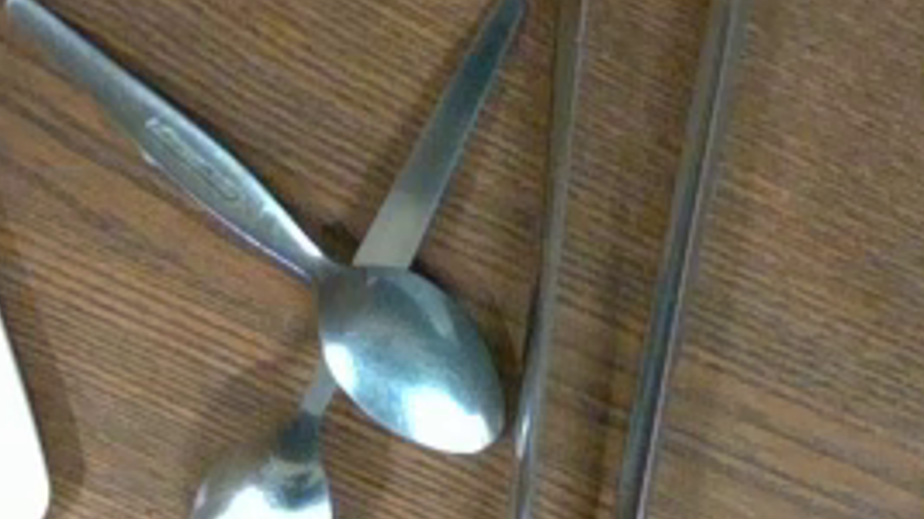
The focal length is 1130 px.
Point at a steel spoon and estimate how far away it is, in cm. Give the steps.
Location: (403, 344)
Opposite edges: (112, 60), (494, 442)
Apparent span = √((494 − 112)² + (442 − 60)²) = 540 px
Actual span ≈ 11.0 cm
Depth = focal length × actual span / apparent span = 1130 × 11.0 / 540 = 23.0 cm
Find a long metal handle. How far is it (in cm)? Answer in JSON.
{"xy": [181, 150], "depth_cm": 22.9}
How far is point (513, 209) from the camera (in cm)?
23.3
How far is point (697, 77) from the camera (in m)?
0.23
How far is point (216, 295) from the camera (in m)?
0.23
